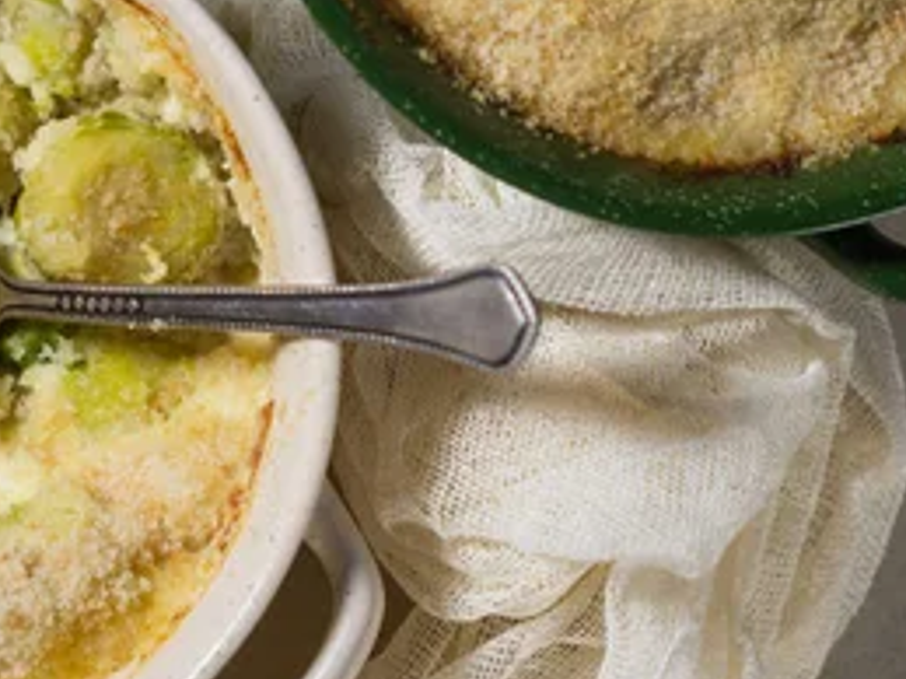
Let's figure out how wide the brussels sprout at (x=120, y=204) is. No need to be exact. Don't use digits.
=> four centimetres
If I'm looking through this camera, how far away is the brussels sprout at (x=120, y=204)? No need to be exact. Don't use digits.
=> seventy-two centimetres
